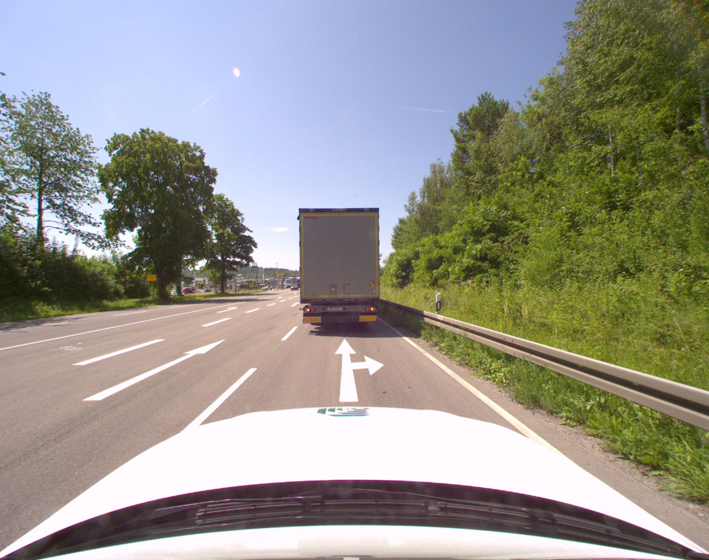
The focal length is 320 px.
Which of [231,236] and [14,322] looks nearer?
[14,322]

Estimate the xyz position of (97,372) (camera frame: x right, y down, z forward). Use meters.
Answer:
(-4.69, 1.67, 5.53)

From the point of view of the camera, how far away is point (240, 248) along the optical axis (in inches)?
2176

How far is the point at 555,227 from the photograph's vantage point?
12239mm

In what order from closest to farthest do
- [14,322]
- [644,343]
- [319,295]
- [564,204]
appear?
[644,343] → [319,295] → [564,204] → [14,322]

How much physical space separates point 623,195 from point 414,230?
28927 mm

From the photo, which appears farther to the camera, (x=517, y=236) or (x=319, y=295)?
(x=517, y=236)

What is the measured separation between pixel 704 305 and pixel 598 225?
16.1 ft

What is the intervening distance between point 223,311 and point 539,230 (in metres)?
17.3

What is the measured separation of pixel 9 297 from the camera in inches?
750

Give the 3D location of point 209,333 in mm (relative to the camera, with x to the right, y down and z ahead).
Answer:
(-4938, 1777, 10472)

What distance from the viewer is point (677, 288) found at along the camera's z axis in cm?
721

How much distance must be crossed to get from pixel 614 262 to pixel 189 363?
37.8 ft

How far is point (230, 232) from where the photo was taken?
51.6 m

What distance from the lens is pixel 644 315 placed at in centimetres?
631

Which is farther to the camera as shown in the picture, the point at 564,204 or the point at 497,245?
the point at 497,245

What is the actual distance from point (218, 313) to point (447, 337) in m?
14.1

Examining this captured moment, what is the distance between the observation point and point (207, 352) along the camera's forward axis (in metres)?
7.29

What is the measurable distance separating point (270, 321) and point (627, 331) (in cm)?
1160

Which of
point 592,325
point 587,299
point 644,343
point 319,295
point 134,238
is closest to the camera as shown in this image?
point 644,343

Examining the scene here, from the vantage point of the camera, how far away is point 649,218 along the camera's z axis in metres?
8.80

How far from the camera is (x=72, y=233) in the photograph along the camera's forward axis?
2527 centimetres

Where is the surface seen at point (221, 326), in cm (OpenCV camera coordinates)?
(-516, 178, 1193)
